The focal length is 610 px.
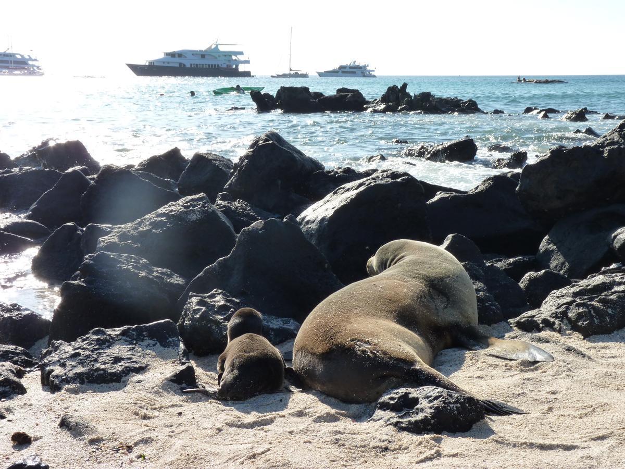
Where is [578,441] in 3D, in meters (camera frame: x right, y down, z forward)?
(1.32, 1.03, 3.02)

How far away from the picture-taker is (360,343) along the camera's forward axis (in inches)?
155

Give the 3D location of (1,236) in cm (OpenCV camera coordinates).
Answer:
(-466, 4, 911)

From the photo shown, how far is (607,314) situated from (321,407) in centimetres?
264

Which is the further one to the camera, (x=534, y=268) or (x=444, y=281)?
(x=534, y=268)

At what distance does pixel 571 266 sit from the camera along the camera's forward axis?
6.86 metres

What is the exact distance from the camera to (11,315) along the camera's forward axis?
5.71 metres

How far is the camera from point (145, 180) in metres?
9.34

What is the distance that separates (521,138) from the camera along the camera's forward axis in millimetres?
23250

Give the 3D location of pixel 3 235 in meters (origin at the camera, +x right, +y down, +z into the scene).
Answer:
(-4.65, 0.02, 9.13)

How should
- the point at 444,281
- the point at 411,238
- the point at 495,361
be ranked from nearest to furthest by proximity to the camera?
the point at 495,361, the point at 444,281, the point at 411,238

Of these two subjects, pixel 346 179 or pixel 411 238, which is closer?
pixel 411 238

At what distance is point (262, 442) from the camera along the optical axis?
10.4 ft

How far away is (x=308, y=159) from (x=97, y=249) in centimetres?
534

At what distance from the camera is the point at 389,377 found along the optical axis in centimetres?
374

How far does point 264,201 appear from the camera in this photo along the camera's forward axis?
32.7 feet

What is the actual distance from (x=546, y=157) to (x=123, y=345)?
18.4ft

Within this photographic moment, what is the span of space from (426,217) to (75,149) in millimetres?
10966

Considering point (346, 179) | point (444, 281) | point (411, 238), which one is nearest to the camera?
point (444, 281)

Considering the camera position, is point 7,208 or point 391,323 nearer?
point 391,323

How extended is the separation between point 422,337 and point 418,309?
0.26 m

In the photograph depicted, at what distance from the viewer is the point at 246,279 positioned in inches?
225

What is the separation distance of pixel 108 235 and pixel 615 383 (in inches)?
208
